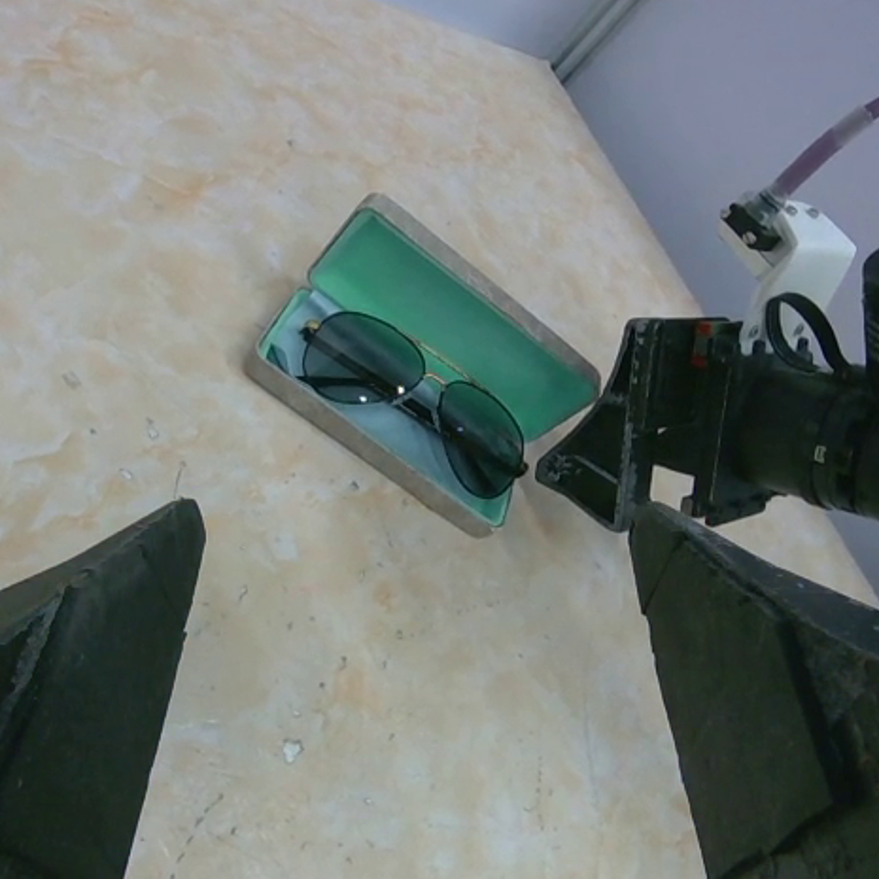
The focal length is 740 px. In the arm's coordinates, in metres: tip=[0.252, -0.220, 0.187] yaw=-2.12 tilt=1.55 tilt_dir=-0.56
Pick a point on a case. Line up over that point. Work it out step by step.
Case: pixel (388, 269)
Spot straight below the gripper: (153, 730)
Error right in the picture ≈ 0.049 m
Error up in the picture ≈ 0.219 m
Picture right, in the arm's axes = (cos(yaw), sin(yaw)) = (cos(-2.12), sin(-2.12)) = (-0.522, -0.853)
Picture up, in the arm's axes = (-sin(yaw), cos(yaw)) = (0.853, -0.522)
Move = error right * picture right + error up * picture up = 0.049 * (-0.522, -0.853) + 0.219 * (0.853, -0.522) = (0.161, -0.156) m
Goal = tip + move = (0.252, -0.220) + (0.161, -0.156) = (0.413, -0.376) m
Distance to move = sqrt(0.161^2 + (-0.156)^2) = 0.224 m
Lined up before moving (within 0.02 m)? 0.224 >= 0.02, so no
